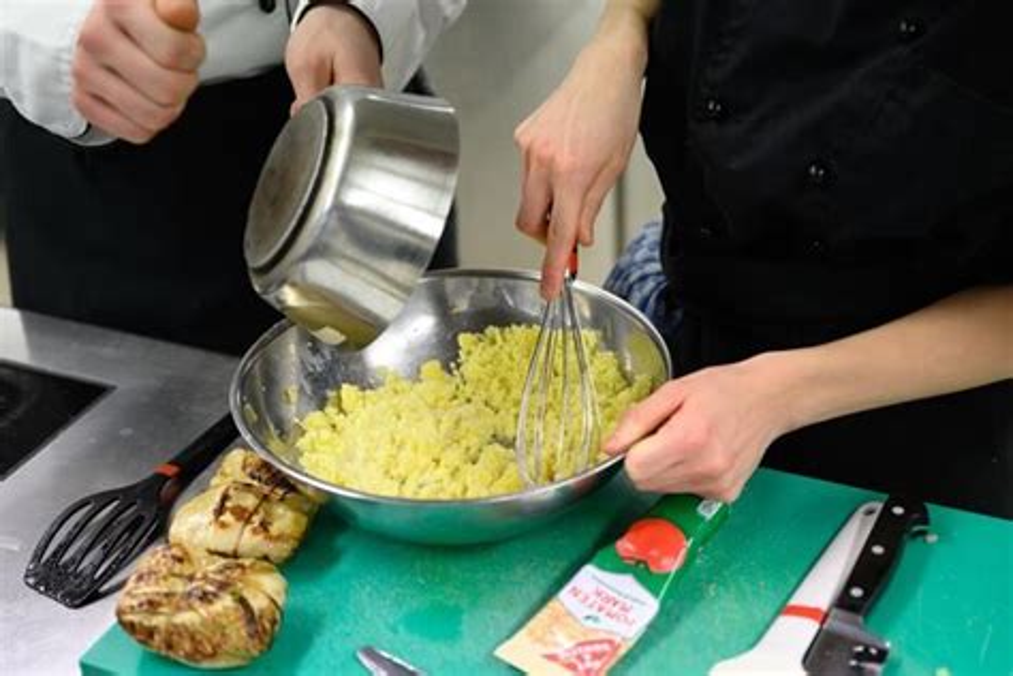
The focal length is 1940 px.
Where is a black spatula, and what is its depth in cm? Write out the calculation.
Position in the image: (116, 525)
Opposite edges: (35, 589), (234, 424)
Size in the image = sqrt((234 - 35)^2 + (589 - 424)^2) = 259 px
True size: about 20.9 cm
Depth = focal length * true size / size in the image = 1940 * 20.9 / 259 = 156.5 cm
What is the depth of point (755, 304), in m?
1.72
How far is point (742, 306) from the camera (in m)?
1.73
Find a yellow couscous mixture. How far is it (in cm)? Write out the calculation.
Position in the image: (452, 420)
Opposite edges: (302, 463), (648, 377)
Size in the image = sqrt((648 - 302)^2 + (463 - 377)^2) = 357 px
True size: about 30.3 cm
Depth = focal length * true size / size in the image = 1940 * 30.3 / 357 = 164.7 cm
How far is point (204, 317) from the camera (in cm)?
196.2
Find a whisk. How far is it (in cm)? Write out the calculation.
Position in the image: (560, 388)
Opposite edges: (552, 480), (573, 251)
Size in the image = sqrt((573 - 552)^2 + (480 - 251)^2) = 230 px
True size: about 19.5 cm
Depth = focal length * true size / size in the image = 1940 * 19.5 / 230 = 164.5 cm
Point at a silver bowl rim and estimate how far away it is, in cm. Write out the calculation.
Position in the image: (434, 503)
Opposite edges: (246, 439), (665, 349)
Size in the image = sqrt((665 - 246)^2 + (439 - 349)^2) = 429 px
True size: about 33.4 cm
Depth = focal length * true size / size in the image = 1940 * 33.4 / 429 = 151.0 cm
